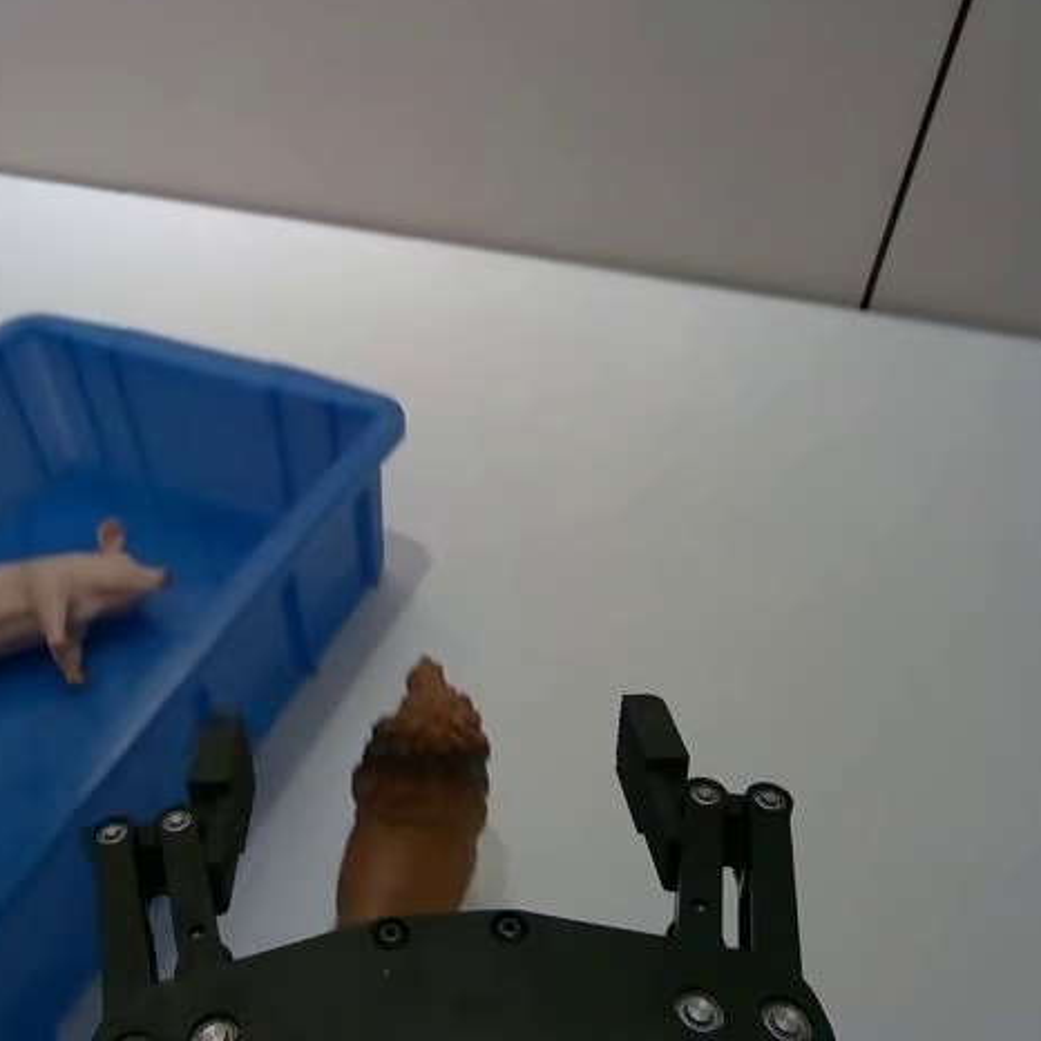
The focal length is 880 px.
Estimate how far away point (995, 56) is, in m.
0.401
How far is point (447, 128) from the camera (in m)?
0.531
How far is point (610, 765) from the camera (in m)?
0.278
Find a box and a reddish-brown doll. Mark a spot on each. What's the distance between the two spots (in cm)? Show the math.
Box: at (342, 436), depth: about 31.7 cm
Reddish-brown doll: at (418, 814), depth: about 20.3 cm
Offset in the image plane: about 10.0 cm
Depth offset = 31.7 - 20.3 = 11.4 cm
Straight-line distance = sqrt(offset in the image plane^2 + depth offset^2) = sqrt(10.0^2 + 11.4^2) = 15.2 cm
